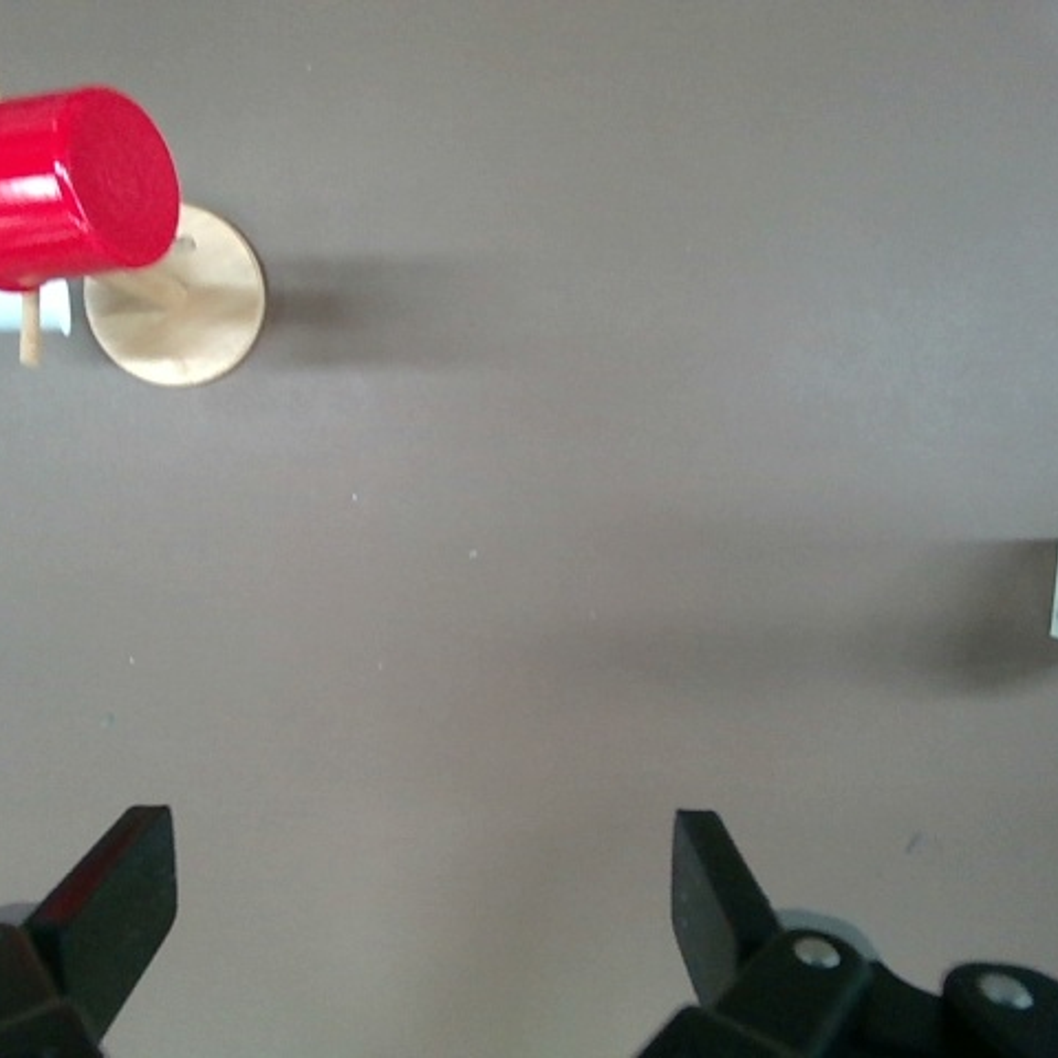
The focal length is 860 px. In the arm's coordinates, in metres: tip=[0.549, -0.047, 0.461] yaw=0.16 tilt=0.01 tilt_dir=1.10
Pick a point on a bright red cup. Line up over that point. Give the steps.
Bright red cup: pixel (36, 188)
Going straight down, the gripper lands at: (461, 569)
Error right in the image ≈ -0.145 m
Error up in the image ≈ 0.178 m
Image right, in the arm's axes = (cos(yaw), sin(yaw)) = (cos(0.16), sin(0.16)) = (0.987, 0.159)
Image up, in the arm's axes = (-sin(yaw), cos(yaw)) = (-0.159, 0.987)
Move = error right × image right + error up × image up = -0.145 × (0.987, 0.159) + 0.178 × (-0.159, 0.987) = (-0.171, 0.153) m
Goal = tip + move = (0.549, -0.047) + (-0.171, 0.153) = (0.378, 0.106) m
Length of the move = √((-0.171)² + 0.153²) = 0.229 m
Already lined up (within 0.02 m)? 0.229 ≥ 0.02, so no
